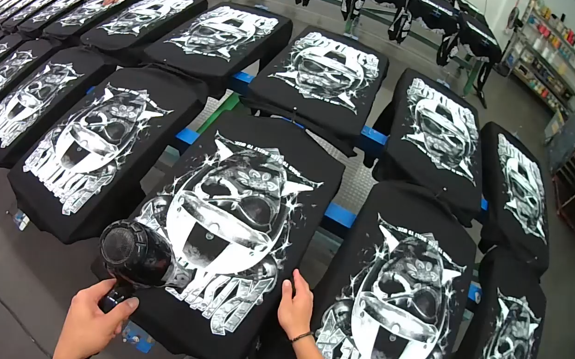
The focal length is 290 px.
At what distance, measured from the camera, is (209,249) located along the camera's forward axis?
24.34 inches

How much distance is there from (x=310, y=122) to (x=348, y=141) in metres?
0.14

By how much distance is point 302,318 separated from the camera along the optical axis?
506mm

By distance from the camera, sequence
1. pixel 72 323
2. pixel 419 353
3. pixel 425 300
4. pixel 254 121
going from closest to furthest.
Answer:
1. pixel 72 323
2. pixel 419 353
3. pixel 425 300
4. pixel 254 121

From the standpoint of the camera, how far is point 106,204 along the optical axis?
65.7 centimetres

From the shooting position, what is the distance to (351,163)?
79.45 inches

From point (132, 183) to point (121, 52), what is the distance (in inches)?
27.21

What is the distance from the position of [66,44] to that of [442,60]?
311.2 cm

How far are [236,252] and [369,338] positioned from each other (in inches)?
14.78

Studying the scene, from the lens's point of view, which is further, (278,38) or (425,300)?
(278,38)

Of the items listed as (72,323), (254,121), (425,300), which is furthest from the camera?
(254,121)

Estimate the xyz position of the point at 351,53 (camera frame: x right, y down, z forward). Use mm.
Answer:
(306, -555, 1166)

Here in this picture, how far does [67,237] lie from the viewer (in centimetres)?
55.8

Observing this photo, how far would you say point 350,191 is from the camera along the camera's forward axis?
1.74 metres

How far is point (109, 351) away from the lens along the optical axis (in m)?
1.13

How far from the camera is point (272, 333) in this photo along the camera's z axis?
2.226 ft

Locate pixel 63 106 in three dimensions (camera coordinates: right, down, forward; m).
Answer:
(-0.804, -0.286, 0.788)

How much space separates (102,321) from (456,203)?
38.53 inches

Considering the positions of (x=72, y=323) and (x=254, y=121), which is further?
(x=254, y=121)

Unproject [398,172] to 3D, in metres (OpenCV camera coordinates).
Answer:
(0.353, -0.022, 0.858)

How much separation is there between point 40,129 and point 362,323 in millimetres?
1178

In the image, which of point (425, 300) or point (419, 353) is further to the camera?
point (425, 300)

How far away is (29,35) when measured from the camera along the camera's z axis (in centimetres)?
107.6
